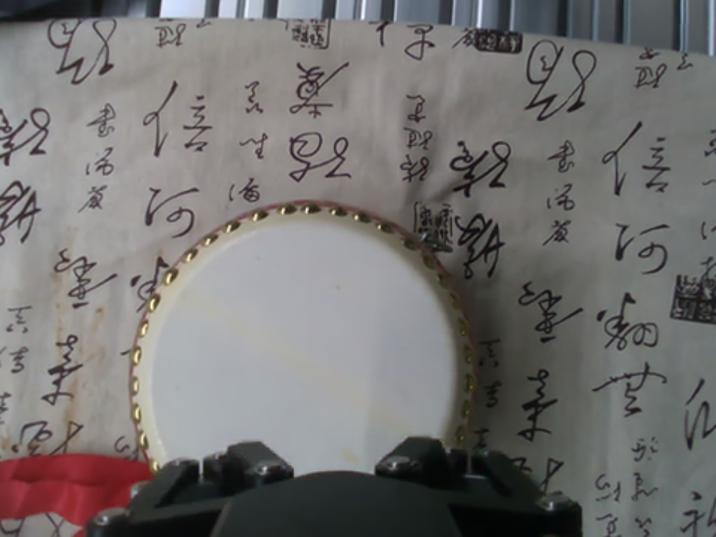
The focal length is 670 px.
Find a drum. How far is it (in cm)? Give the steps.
Position in the image: (303, 352)
Edges: (136, 337), (469, 337)
Apparent size = 469 - 136 = 333 px
Physical size ≈ 15.3 cm
Depth = focal length * physical size / apparent size = 670 * 15.3 / 333 = 30.8 cm
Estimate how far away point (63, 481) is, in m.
0.390
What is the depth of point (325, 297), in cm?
30.7
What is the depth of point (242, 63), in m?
0.426
